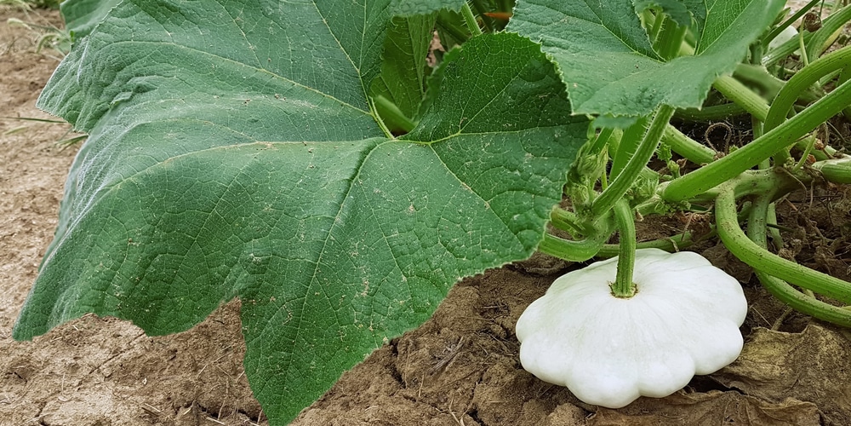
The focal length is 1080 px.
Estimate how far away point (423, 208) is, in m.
0.715
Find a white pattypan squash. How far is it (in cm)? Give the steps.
Location: (634, 329)
Opposite edges: (520, 351), (746, 305)
Size in pixels = √((746 - 520)² + (351 - 305)²) = 231 px
True size ≈ 16.7 cm
Distance from the camera = focal length × true size / size in pixels = 1080 × 16.7 / 231 = 78.1 cm
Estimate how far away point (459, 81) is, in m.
0.746
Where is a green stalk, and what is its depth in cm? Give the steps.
Location: (633, 163)
Opposite edges: (596, 216), (671, 107)
Size in pixels = √((671 - 596)² + (216 - 107)²) = 132 px
True size ≈ 8.8 cm
Distance from the camera = focal length × true size / size in pixels = 1080 × 8.8 / 132 = 72.0 cm
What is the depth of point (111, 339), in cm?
98.2
